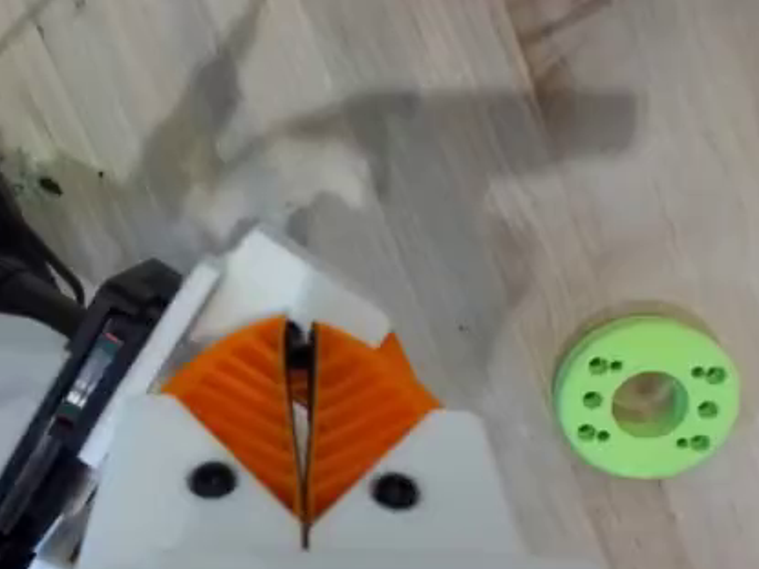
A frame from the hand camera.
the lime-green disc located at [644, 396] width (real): 9 cm
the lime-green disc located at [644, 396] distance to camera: 37 cm
